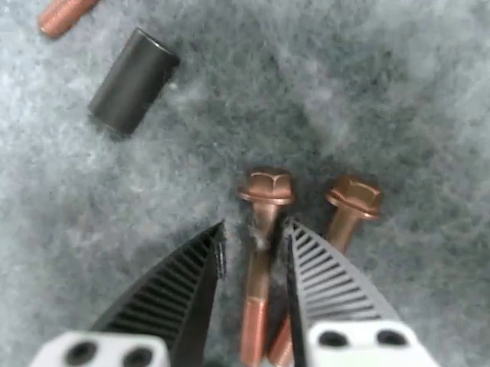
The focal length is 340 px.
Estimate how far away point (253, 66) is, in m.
0.122
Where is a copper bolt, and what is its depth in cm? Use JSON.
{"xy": [259, 284], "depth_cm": 12.2}
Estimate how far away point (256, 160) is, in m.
0.125
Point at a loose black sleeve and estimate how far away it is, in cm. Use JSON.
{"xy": [134, 80], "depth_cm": 11.8}
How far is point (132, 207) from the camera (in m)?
0.137
